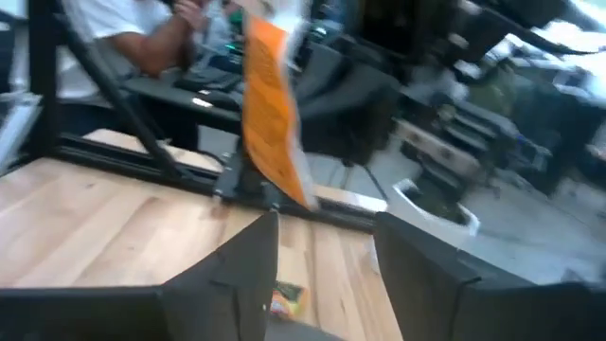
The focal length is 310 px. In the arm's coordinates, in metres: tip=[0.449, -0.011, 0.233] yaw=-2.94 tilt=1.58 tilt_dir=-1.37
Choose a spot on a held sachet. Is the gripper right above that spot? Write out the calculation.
Held sachet: at (270, 113)
Going straight down, the gripper lands: below the picture
Gap right in the picture ≈ -0.033 m
Gap up in the picture ≈ 0.043 m
Picture right, in the arm's axes = (cos(yaw), sin(yaw)) = (cos(-2.94), sin(-2.94)) = (-0.980, -0.200)
Picture up, in the arm's axes = (-sin(yaw), cos(yaw)) = (0.200, -0.980)
Move = gap right · picture right + gap up · picture up = -0.033 · (-0.980, -0.200) + 0.043 · (0.200, -0.980) = (0.041, -0.036) m
New position = tip + move = (0.449, -0.011) + (0.041, -0.036) = (0.490, -0.047) m
Distance to move = √(0.041² + (-0.036)²) = 0.055 m
Lined up (within 0.02 m)? 0.055 ≥ 0.02, so no
